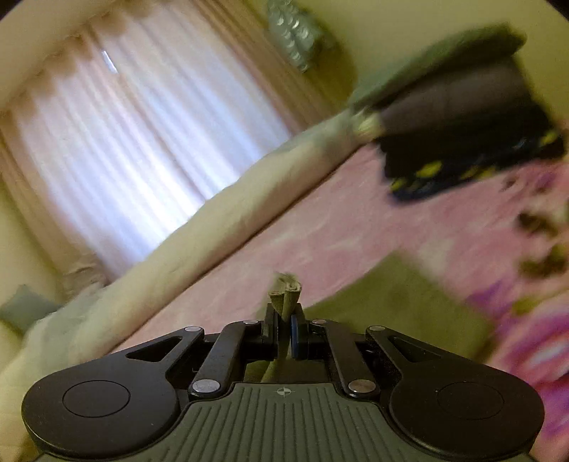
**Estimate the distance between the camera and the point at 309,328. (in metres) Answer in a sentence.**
Seen from the camera, the point at 309,328 lies at a depth of 0.099 m.

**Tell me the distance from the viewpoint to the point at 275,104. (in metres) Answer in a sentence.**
The camera is separated from the point at 275,104 by 1.667 m.

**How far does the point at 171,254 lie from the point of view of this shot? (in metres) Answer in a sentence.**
The distance from the camera to the point at 171,254 is 0.740 m.

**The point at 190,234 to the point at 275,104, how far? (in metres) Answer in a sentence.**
The straight-line distance between the point at 190,234 and the point at 275,104 is 1.328 m.

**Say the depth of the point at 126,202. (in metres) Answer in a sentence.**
The camera sees the point at 126,202 at a depth of 1.609 m.

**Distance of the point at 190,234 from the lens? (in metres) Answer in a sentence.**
The estimated depth of the point at 190,234 from the camera is 0.777 m.

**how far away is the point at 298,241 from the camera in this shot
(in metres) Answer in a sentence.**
The camera is separated from the point at 298,241 by 0.504 m.

